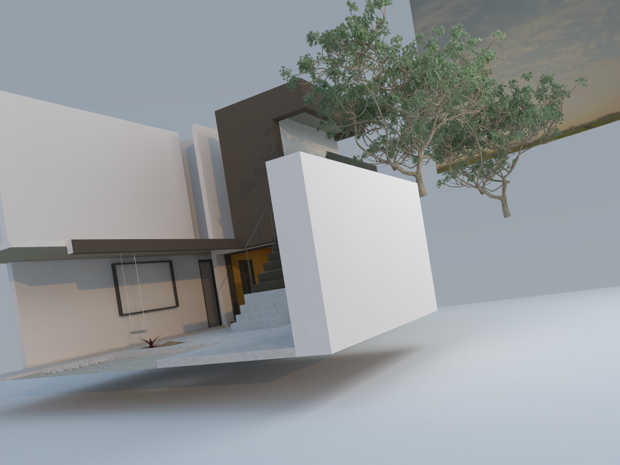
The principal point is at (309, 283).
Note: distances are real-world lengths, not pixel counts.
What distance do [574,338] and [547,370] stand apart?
228 cm

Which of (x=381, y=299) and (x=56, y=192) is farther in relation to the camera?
(x=56, y=192)

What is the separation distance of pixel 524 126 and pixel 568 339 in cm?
991

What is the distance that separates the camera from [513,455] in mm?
3893

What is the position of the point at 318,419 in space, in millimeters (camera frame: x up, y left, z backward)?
(-1486, -95, -5804)

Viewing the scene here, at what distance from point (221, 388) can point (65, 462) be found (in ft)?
11.0

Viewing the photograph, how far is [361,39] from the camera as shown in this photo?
9531 millimetres

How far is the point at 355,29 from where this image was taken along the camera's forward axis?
29.6 feet

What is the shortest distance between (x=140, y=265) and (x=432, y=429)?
10.6 metres

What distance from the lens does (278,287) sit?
37.6 ft

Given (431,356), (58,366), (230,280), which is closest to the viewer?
(431,356)

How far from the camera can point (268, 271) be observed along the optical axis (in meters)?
12.1

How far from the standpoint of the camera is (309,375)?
8745 millimetres

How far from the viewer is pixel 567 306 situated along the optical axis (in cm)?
1286

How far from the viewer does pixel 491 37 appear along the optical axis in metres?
21.8

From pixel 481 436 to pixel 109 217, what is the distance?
11165 millimetres

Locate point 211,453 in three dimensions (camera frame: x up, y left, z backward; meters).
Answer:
(-1.65, 0.96, -5.19)

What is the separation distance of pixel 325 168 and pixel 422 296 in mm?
3461

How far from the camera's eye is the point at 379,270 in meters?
7.68

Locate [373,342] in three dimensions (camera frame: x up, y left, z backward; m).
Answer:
(-1.31, -1.39, -11.78)

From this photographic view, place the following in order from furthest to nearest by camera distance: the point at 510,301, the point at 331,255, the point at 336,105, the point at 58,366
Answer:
the point at 510,301
the point at 336,105
the point at 58,366
the point at 331,255

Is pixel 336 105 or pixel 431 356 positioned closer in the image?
pixel 431 356

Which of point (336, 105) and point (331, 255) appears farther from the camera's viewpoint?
point (336, 105)
